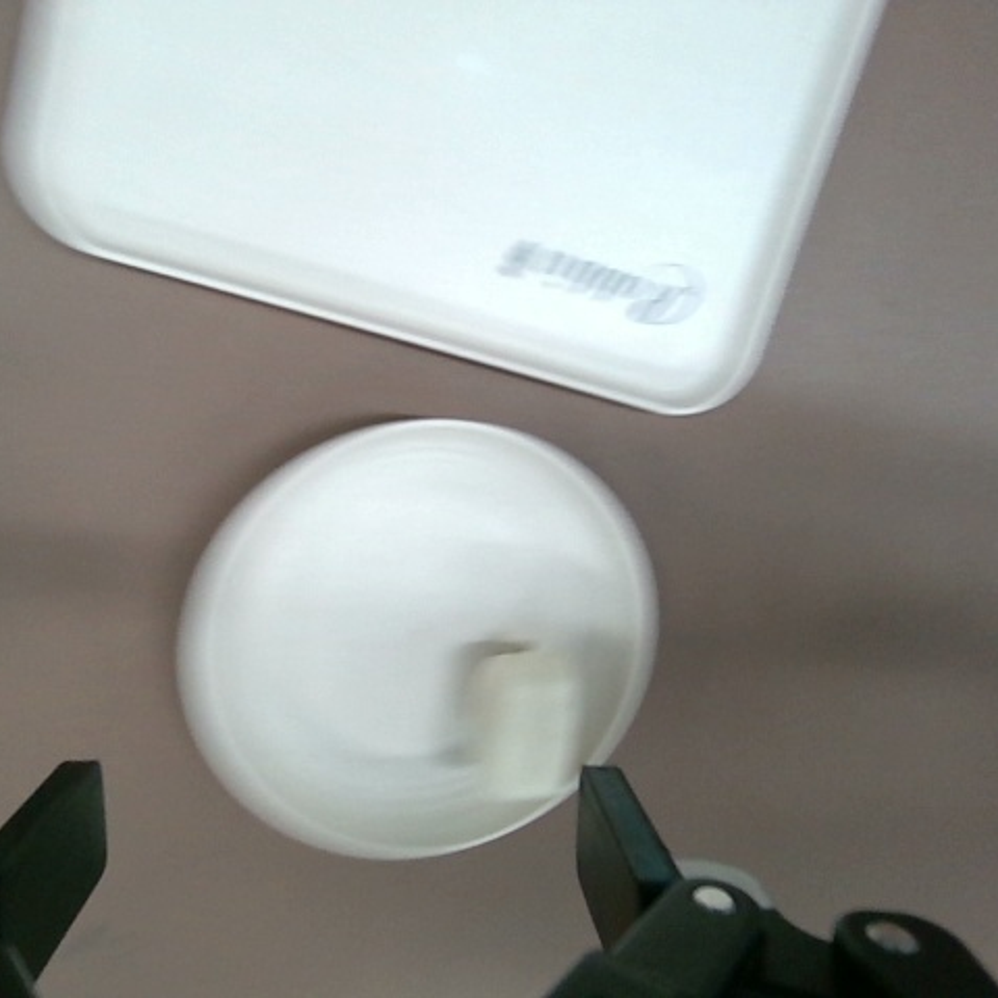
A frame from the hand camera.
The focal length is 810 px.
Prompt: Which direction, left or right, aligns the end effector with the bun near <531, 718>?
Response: Right for the bun near <531, 718>.

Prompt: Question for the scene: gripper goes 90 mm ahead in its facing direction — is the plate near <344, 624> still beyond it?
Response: yep

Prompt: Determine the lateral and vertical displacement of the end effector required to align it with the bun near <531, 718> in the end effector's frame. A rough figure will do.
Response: It's 7 cm right and 5 cm down.

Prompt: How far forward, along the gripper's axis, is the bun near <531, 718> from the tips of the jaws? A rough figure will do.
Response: Around 19 cm to go.

